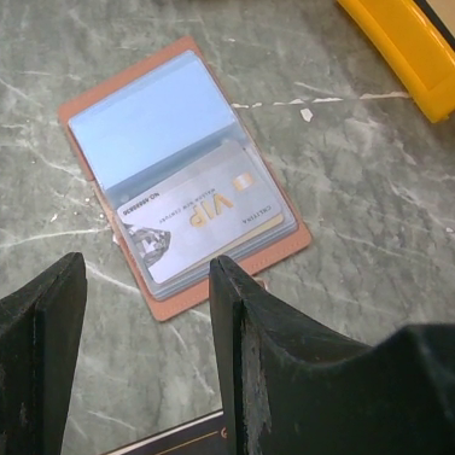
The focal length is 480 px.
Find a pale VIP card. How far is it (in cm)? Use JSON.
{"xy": [208, 206], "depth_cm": 28.4}
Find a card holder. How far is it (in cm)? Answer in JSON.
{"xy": [186, 188], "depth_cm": 28.9}
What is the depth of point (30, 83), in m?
0.343
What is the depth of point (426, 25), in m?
0.248
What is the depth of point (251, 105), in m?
0.305
